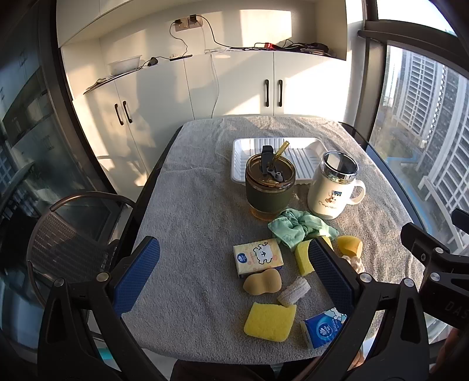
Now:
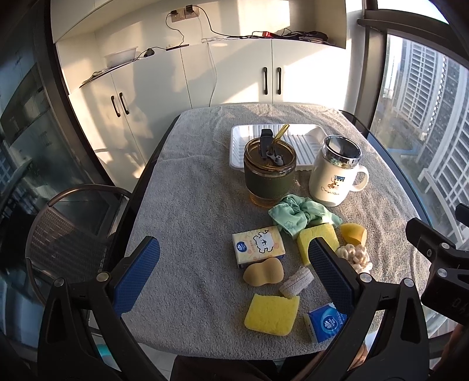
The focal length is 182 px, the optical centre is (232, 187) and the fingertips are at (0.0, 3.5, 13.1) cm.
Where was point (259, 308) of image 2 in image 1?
[258, 316]
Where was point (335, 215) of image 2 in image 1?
[332, 228]
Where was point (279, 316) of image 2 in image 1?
[277, 324]
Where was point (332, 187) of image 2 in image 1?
[329, 201]
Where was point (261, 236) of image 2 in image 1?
[260, 248]
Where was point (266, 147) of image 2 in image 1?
[266, 163]
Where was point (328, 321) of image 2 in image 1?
[323, 328]
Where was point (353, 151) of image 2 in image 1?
[350, 167]
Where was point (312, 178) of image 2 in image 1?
[310, 192]
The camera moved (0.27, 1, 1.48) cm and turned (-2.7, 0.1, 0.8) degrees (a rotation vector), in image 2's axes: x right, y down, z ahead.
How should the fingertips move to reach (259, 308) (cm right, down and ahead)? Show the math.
Same point in image 1: (258, 316)
Lens distortion: too large to triangulate
Depth by eye ≈ 20.0 cm
Right of the camera ≈ 3.5 cm
Down from the camera ≈ 16.2 cm
Offset = (right, down, depth) − fingertips = (3.5, 16.2, 20.0) − (0.0, 3.5, 13.1) = (3.5, 12.7, 6.9) cm
Would closing now pinch that exact spot? no
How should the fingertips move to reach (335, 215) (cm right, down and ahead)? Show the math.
Same point in image 1: (332, 228)
Lens distortion: too large to triangulate
Depth by eye ≈ 30.0 cm
Right of the camera ≈ 19.3 cm
Down from the camera ≈ 5.3 cm
Offset = (right, down, depth) − fingertips = (19.3, 5.3, 30.0) − (0.0, 3.5, 13.1) = (19.3, 1.8, 16.9) cm
Would closing now pinch that exact spot? no
